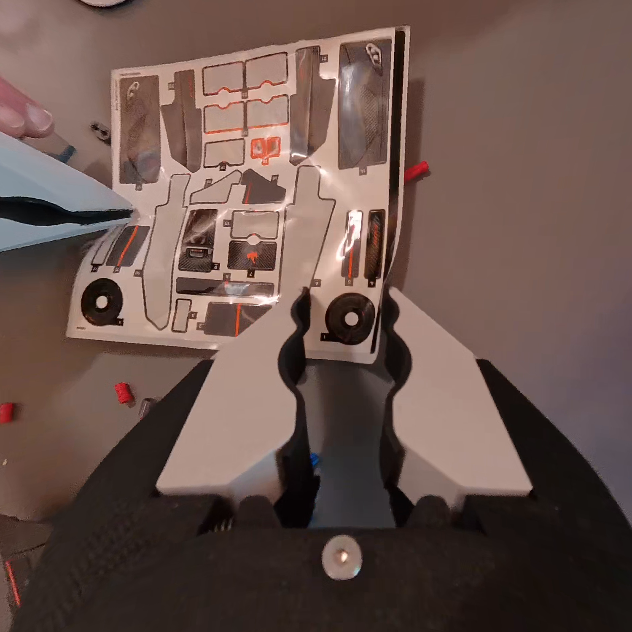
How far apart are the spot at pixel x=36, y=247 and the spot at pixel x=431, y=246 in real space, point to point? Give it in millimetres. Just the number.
219
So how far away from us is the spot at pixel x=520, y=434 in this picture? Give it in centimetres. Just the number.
6.8
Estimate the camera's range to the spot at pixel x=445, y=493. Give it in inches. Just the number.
2.4
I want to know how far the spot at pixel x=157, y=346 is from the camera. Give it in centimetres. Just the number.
18.2
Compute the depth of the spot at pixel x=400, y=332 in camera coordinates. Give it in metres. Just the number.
0.102
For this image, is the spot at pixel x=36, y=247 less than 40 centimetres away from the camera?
Yes.
